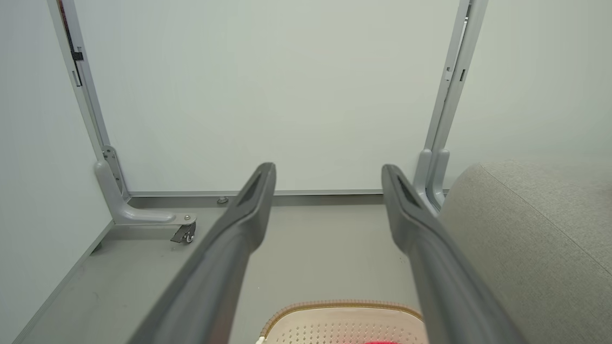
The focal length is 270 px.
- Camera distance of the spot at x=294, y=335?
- I'd say 48.1 cm.
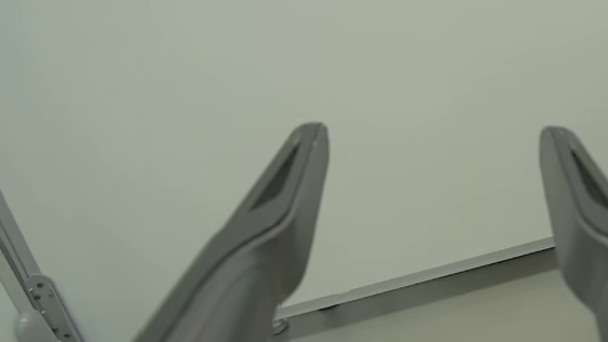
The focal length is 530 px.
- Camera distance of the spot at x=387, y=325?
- I'd say 89.7 cm.
